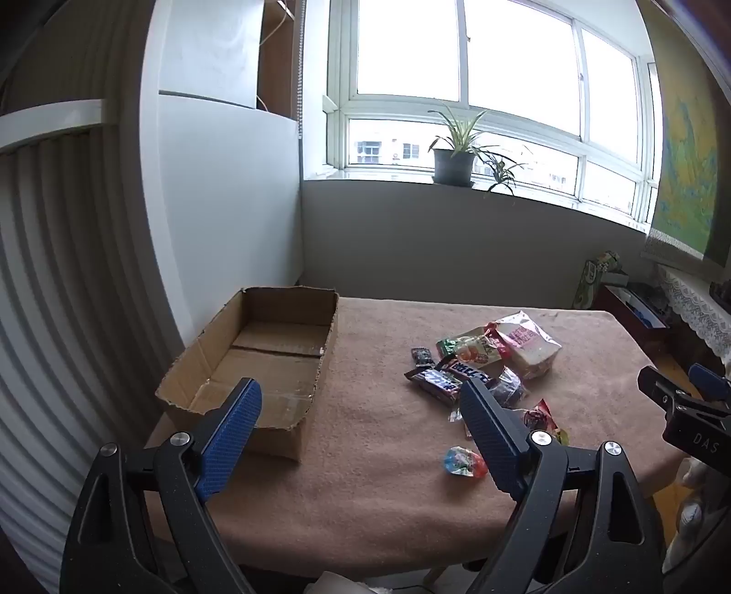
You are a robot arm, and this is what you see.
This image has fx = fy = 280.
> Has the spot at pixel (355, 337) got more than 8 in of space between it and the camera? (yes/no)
Yes
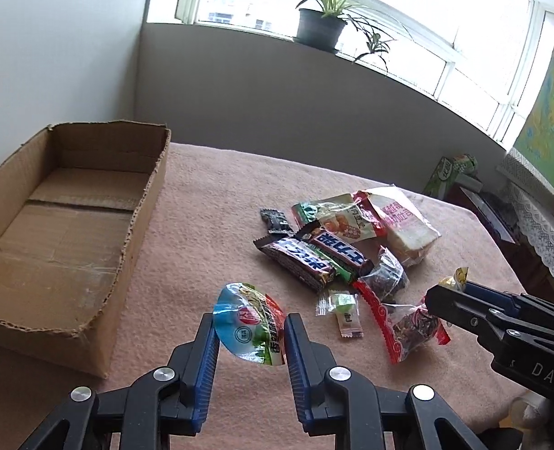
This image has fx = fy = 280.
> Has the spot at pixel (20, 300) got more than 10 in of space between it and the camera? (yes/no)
No
